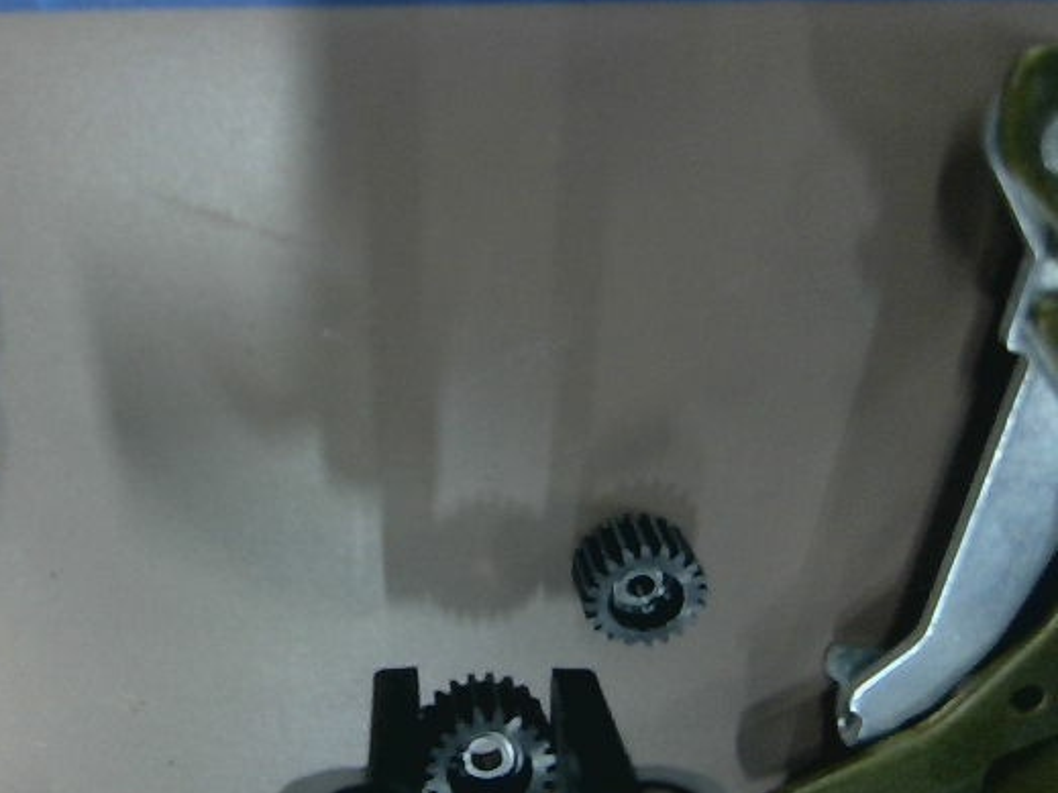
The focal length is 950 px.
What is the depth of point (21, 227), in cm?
14.5
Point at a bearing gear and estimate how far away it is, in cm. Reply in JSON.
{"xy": [639, 577], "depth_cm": 17.4}
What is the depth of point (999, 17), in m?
0.138
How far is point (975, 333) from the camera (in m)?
0.161
